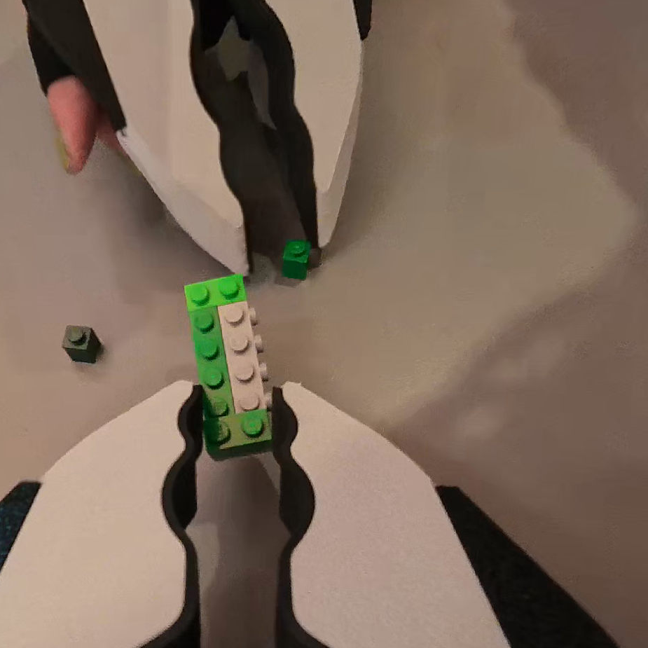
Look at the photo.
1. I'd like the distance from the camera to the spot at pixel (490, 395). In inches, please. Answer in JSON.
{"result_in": 7.1}
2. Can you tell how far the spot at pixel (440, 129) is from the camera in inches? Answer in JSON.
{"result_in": 9.2}
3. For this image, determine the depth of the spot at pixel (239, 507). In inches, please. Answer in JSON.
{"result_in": 6.1}
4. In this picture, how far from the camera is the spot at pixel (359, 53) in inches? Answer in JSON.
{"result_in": 7.0}
